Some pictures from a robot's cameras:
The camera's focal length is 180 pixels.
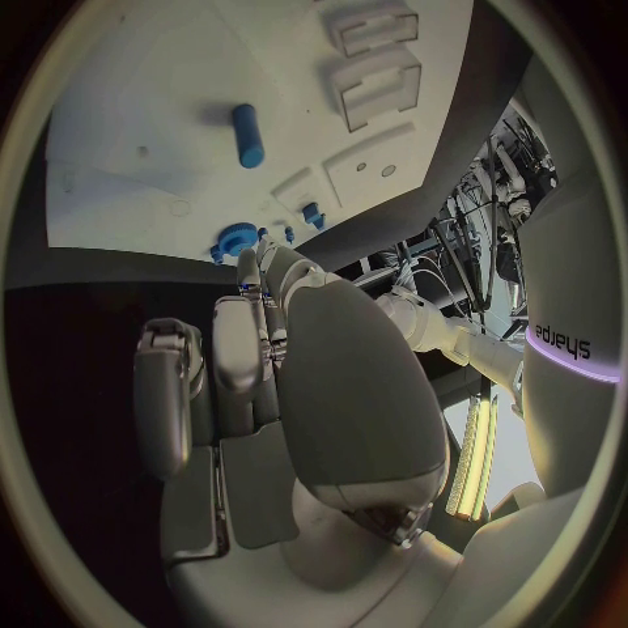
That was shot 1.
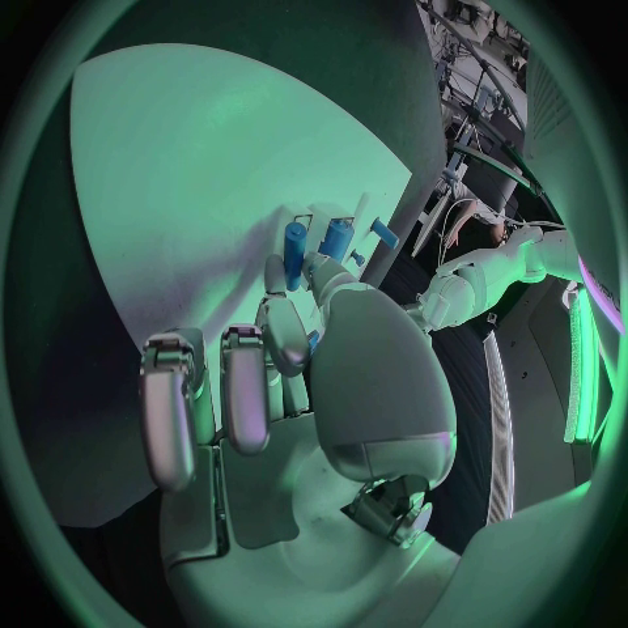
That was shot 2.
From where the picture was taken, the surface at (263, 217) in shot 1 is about 9 inches away.
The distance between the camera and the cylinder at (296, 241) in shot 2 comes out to 4 inches.
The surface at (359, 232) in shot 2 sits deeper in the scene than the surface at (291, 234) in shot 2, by 4 inches.
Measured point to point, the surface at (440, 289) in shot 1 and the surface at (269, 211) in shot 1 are 58 inches apart.
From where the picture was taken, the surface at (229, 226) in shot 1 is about 8 inches away.
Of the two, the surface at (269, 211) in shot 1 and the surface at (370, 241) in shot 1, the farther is the surface at (370, 241) in shot 1.
